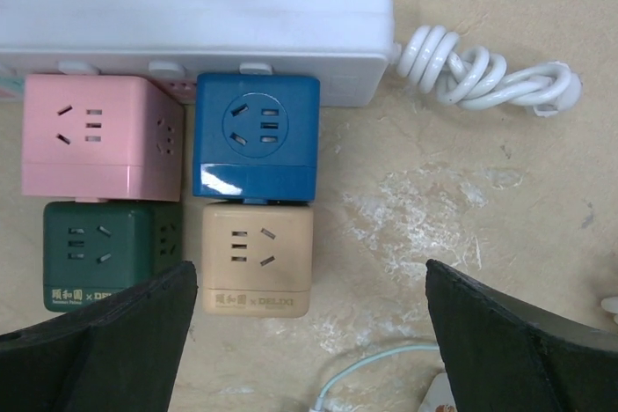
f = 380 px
- how wide is the blue cube plug at [255, 108], more than 3 centimetres? (Y/N)
- Y
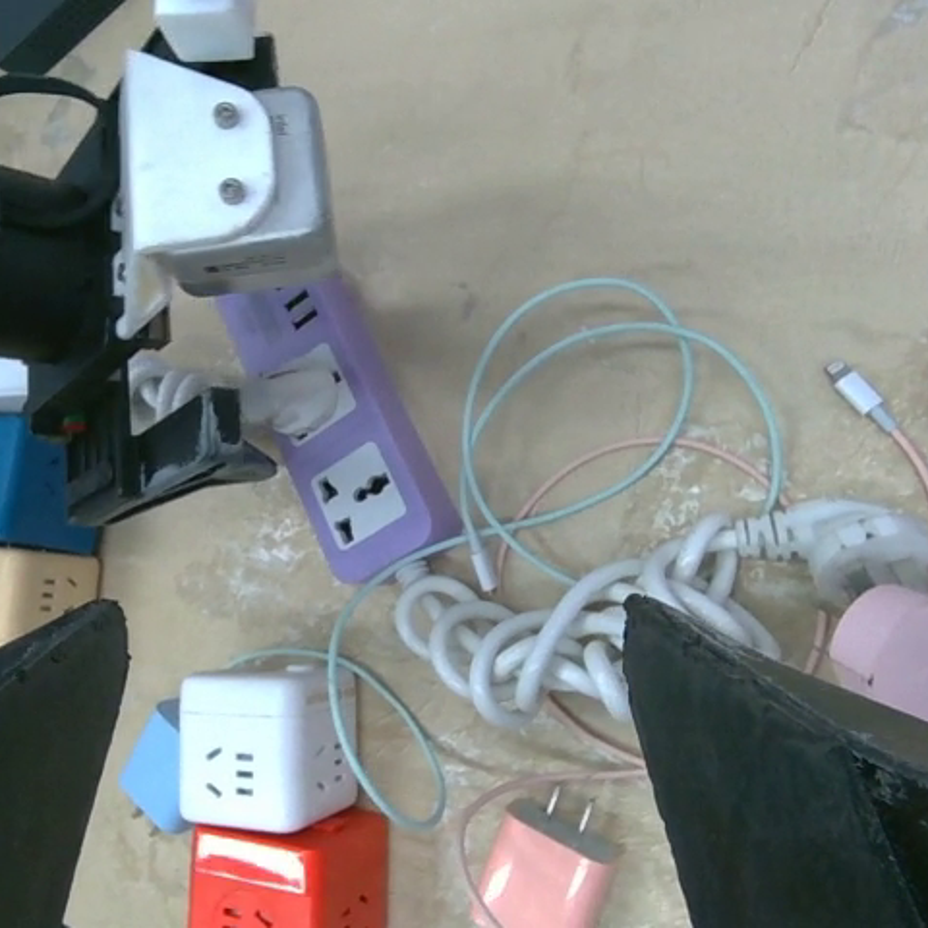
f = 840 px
- how wide is the white cube at [265, 778], more than 10 centimetres? (Y/N)
- N
